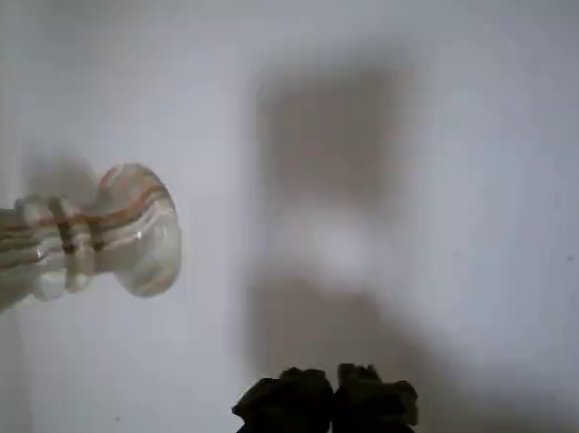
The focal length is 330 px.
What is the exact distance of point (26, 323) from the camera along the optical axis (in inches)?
12.17

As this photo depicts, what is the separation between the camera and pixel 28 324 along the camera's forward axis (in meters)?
0.308

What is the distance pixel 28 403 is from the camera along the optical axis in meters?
0.351

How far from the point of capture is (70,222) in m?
0.117

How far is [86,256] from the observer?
0.388ft

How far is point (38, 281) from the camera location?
10.9 cm

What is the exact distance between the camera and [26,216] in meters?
0.110

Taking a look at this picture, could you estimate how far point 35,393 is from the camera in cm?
33.8
